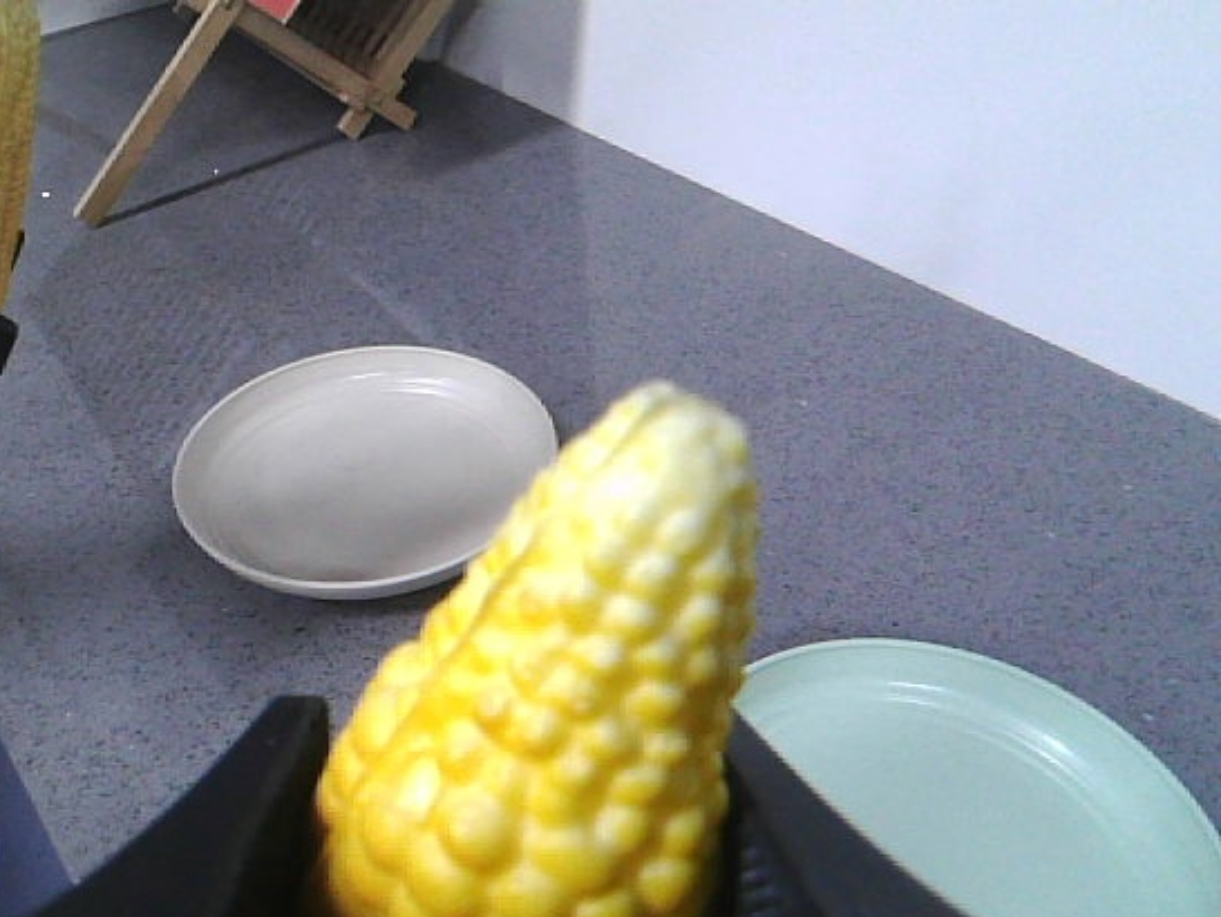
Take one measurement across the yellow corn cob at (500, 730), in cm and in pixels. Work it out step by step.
Real size ≈ 3.1 cm
Edge pixels: (357, 710), (720, 762)
Size in the image = √((720 - 357)² + (762 - 710)²) = 367 px
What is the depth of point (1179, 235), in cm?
58.6
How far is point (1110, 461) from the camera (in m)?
0.59
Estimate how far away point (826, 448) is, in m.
0.62
